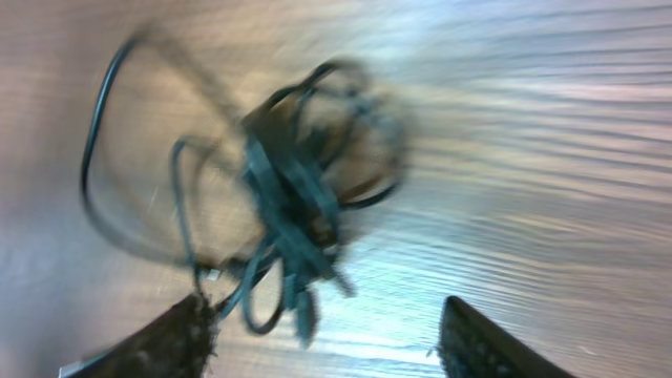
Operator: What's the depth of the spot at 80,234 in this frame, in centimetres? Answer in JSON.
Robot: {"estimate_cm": 27.6}
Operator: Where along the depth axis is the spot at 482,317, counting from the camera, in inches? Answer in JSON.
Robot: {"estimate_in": 3.1}
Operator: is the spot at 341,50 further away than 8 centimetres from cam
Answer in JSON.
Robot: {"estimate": true}
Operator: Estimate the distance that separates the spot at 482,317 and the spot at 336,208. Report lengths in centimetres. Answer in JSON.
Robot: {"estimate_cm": 13.0}
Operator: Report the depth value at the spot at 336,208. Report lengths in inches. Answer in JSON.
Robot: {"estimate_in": 8.0}
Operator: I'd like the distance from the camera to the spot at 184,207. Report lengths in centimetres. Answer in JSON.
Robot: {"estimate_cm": 23.9}
